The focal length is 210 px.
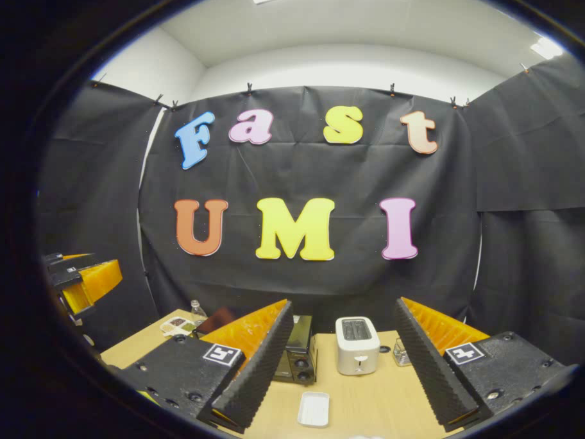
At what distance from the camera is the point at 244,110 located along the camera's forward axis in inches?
38.31

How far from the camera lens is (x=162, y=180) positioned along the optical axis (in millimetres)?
864

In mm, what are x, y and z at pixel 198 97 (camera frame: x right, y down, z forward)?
(-612, -807, 934)

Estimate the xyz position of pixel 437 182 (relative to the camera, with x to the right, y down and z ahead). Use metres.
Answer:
(0.650, -0.199, 0.758)

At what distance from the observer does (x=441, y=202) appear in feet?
2.519

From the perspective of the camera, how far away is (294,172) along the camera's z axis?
93.0 centimetres

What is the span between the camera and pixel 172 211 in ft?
2.875

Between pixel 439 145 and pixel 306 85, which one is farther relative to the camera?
pixel 306 85

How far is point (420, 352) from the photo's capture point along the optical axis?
0.069 metres

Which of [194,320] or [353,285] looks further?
[353,285]

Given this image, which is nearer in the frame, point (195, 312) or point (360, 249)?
point (195, 312)

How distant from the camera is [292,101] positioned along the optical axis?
3.094ft

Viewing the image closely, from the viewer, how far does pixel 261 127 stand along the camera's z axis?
960 millimetres

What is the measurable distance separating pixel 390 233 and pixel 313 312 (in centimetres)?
54.2

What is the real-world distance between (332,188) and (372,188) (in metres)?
0.177

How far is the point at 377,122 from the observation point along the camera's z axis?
2.831 ft

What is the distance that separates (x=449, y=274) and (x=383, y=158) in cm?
70.5

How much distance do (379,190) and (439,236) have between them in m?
0.372

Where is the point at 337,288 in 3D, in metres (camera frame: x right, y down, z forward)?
(0.187, 0.347, 0.852)

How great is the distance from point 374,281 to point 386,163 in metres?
0.605

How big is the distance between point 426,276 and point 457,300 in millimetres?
262
